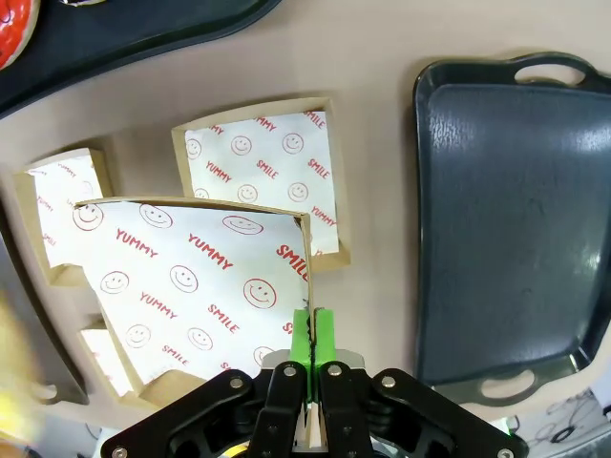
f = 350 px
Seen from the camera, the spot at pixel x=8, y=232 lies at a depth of 0.33 m.
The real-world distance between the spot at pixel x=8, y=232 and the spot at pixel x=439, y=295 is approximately 0.53 m.
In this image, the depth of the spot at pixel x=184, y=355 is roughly 0.18 m.
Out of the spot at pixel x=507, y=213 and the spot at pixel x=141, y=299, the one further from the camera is the spot at pixel x=507, y=213.
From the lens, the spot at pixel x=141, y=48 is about 0.25 m away.
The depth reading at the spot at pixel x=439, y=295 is 0.34 m.
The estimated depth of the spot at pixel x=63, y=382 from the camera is 0.44 m.
